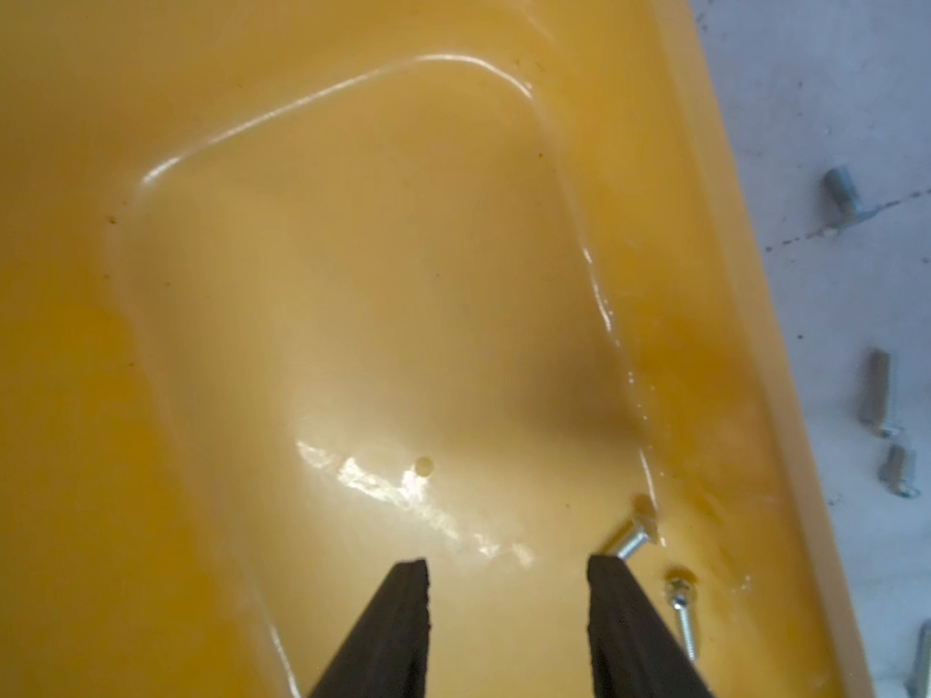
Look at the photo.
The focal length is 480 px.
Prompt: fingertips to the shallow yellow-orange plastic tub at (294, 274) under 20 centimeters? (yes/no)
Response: yes

